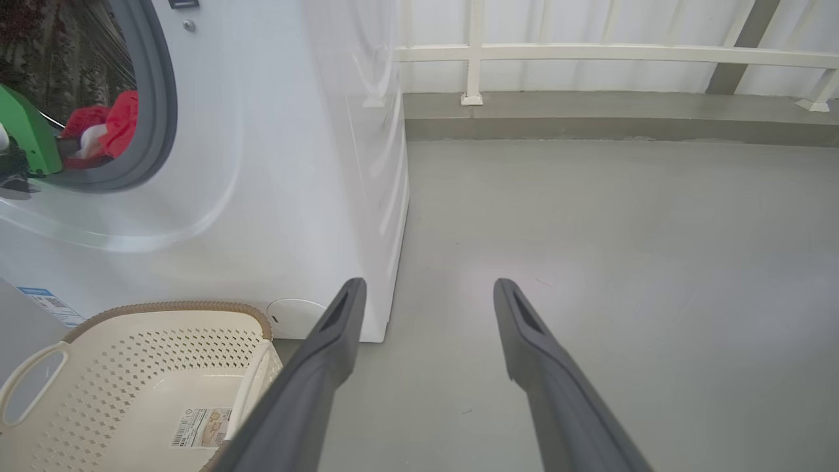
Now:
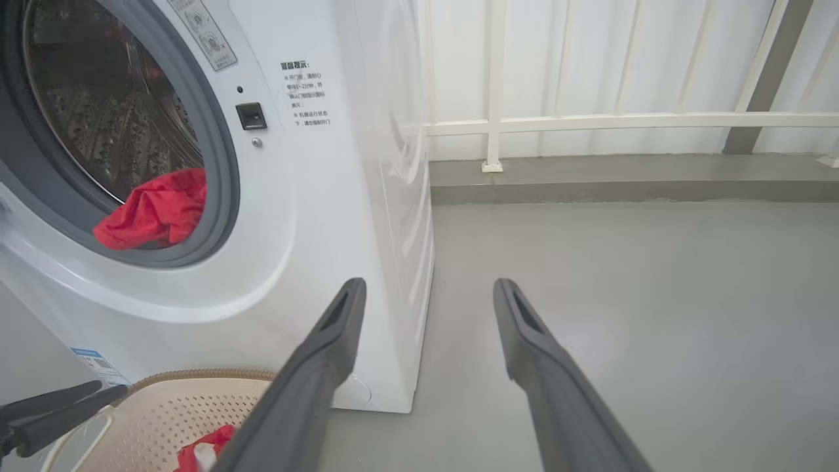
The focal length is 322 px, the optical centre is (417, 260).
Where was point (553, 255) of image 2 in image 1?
[530, 193]
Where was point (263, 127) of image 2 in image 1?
[195, 5]
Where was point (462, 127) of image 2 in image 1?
[440, 52]
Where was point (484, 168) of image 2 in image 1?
[463, 100]
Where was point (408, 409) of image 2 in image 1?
[380, 339]
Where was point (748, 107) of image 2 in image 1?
[737, 42]
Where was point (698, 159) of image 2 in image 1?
[681, 98]
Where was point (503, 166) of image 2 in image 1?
[483, 98]
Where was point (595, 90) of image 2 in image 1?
[583, 16]
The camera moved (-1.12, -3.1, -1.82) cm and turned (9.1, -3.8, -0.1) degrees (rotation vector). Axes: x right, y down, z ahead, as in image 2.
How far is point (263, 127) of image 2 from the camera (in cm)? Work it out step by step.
In image 1: (195, 5)
Lens distortion: too large to triangulate
Depth ≈ 27.9 cm
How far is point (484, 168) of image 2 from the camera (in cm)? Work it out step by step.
In image 1: (463, 100)
Lens distortion: small
Without the rotation = (463, 100) rotated by (-9.1, 3.8, 0.1) degrees = (482, 158)
Disparity in y = 158 − 168 = -10 px
Pixels from centre = 158 − 260 = -102 px
Depth = (focal length × move down − pixels from centre × move ahead) ÷ disparity = (322 × (-3.1) − (-102) × (-1.82)) ÷ (-10) = (-998.2 − 185.64) ÷ (-10) = -1183.84 ÷ (-10) = 118.4 cm
